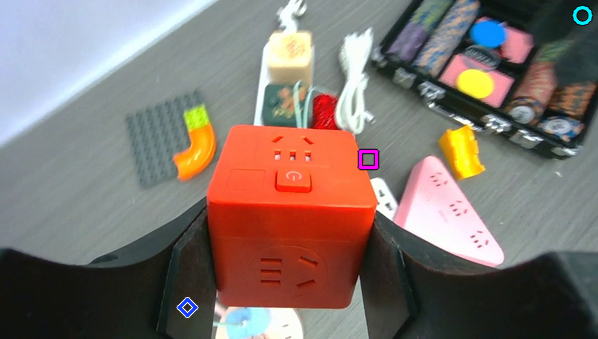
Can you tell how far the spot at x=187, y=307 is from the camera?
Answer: Depth: 8.5 cm.
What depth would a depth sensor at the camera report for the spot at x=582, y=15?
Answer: Its depth is about 19.0 cm.
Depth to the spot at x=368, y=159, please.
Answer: Roughly 44.0 cm.
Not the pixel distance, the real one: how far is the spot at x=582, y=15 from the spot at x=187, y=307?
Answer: Estimated: 27.0 cm.
